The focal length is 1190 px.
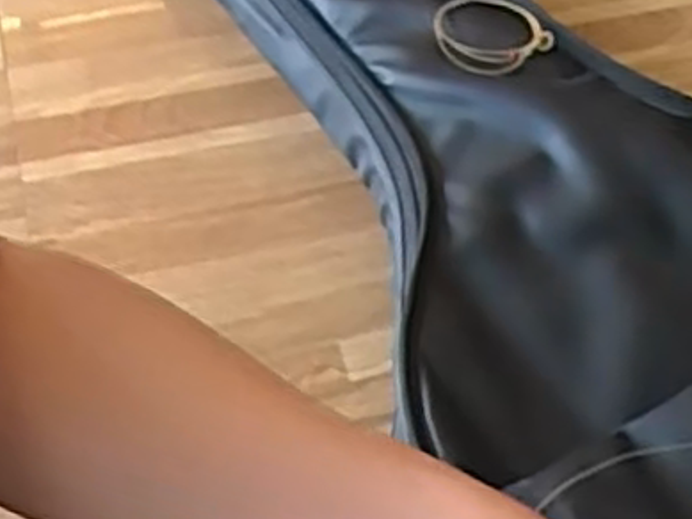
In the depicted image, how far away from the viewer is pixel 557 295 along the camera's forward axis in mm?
581

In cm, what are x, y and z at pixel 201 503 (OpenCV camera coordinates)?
(-4.3, 7.4, 36.1)

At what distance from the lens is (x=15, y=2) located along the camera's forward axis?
88.9 centimetres

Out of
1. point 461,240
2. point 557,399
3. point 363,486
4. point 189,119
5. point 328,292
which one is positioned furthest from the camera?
point 189,119

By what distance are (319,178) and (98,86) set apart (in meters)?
0.180

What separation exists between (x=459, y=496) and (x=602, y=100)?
0.366m

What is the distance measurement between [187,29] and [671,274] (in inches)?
17.04

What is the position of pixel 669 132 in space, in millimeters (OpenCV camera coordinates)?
(173, -68, 633)

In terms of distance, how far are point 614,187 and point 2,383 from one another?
0.344 metres

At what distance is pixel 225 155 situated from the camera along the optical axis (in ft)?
2.578

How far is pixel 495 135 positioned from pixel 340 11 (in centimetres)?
14.2

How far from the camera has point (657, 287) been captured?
58.7 cm

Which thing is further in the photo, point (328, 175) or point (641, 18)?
point (641, 18)

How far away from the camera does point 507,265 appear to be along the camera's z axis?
593 millimetres

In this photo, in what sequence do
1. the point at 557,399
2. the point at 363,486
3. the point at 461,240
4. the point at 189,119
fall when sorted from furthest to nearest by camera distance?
the point at 189,119, the point at 461,240, the point at 557,399, the point at 363,486

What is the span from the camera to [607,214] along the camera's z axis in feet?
1.986

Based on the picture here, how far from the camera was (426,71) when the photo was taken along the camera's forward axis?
2.208ft

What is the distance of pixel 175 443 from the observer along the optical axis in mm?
367

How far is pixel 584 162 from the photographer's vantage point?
61.8 centimetres

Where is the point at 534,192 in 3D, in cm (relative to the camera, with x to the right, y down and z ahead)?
(9.8, -3.4, 61.4)

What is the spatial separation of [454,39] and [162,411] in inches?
14.62

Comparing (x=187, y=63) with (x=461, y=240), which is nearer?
(x=461, y=240)
